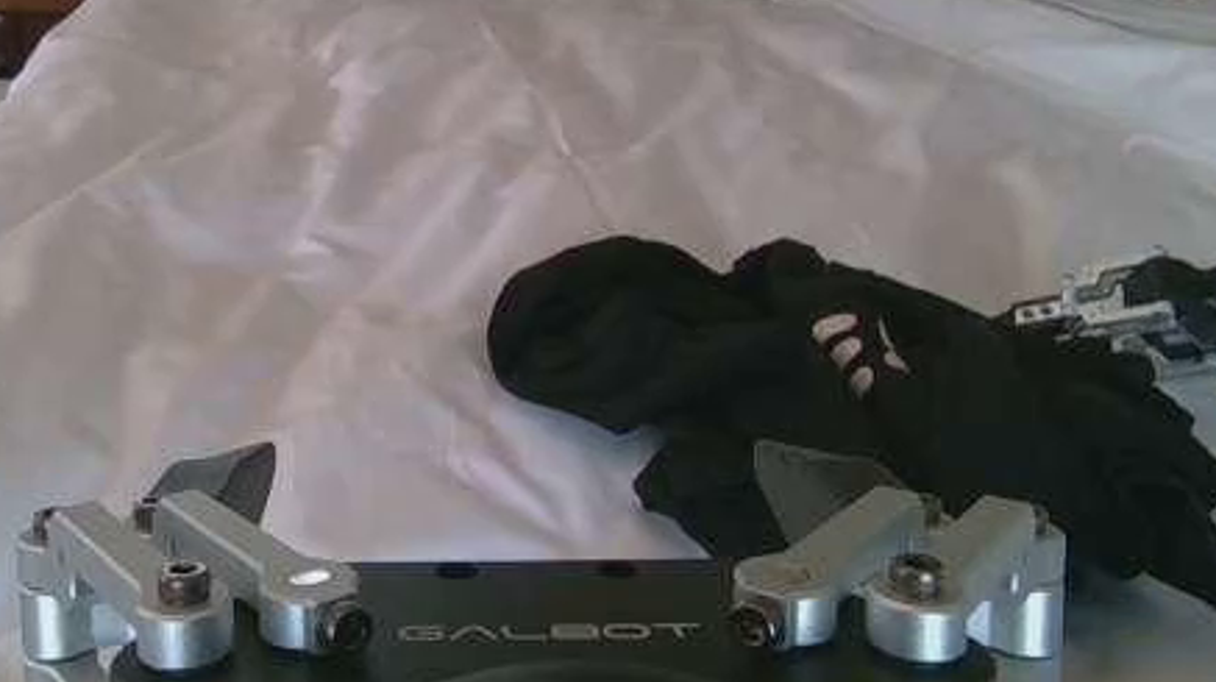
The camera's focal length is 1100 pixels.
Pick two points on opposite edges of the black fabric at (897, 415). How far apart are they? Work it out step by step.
Actual size ≈ 29.4 cm
Opposite edges: (492, 368), (1208, 452)
Apparent size = √((1208 − 492)² + (452 − 368)²) = 721 px
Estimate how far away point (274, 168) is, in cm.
80.9
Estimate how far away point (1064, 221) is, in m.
0.84
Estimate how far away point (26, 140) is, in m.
0.78
